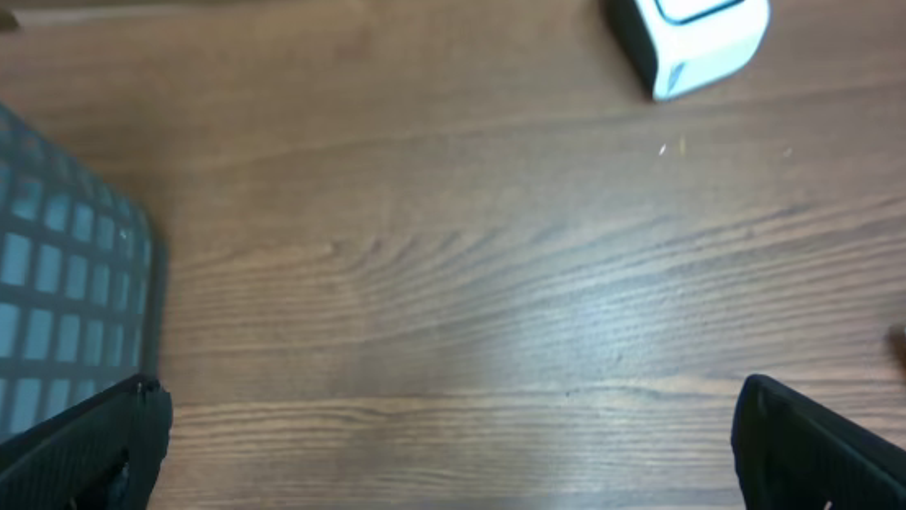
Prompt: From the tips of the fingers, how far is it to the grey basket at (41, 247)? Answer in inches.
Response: 11.7 inches

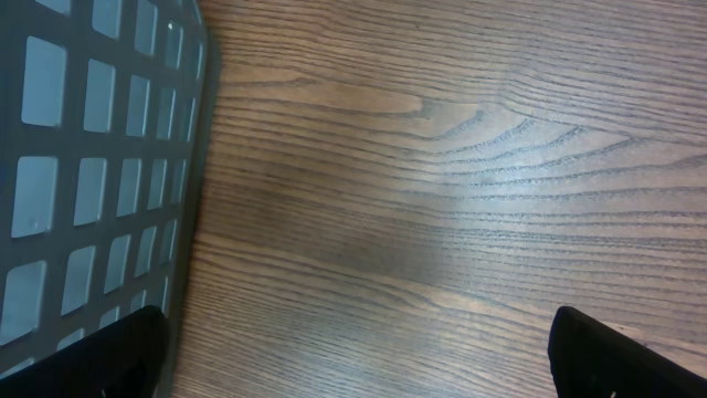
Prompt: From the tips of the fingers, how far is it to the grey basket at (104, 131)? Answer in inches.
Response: 5.0 inches

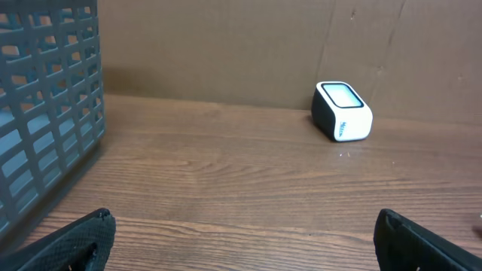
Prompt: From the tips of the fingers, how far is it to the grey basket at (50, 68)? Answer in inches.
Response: 11.0 inches

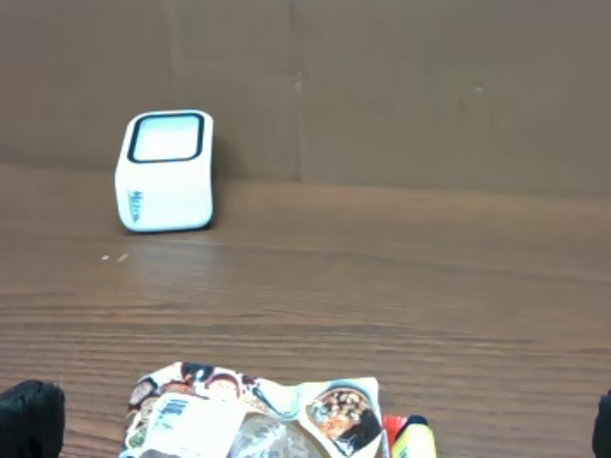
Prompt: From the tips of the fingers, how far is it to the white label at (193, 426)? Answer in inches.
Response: 8.5 inches

